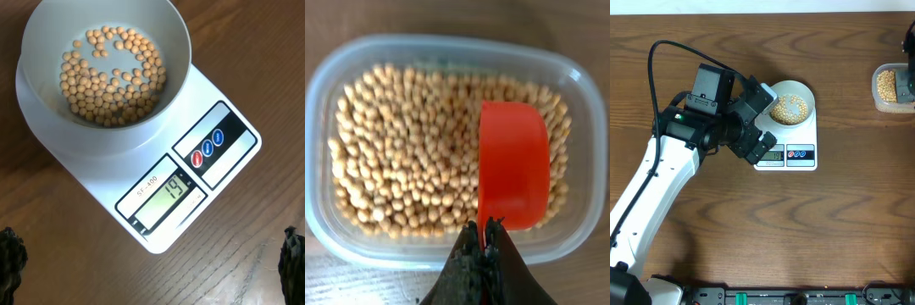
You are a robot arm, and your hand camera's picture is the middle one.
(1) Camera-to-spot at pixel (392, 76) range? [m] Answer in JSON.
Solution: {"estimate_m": 0.153}
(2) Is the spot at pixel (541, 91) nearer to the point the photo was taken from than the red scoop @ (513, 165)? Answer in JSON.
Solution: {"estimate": false}
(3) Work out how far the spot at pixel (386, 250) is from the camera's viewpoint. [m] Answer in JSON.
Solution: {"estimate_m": 0.142}
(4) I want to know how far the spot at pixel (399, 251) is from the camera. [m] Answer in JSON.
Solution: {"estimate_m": 0.143}
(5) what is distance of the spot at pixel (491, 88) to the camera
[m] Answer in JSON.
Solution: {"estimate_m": 0.164}
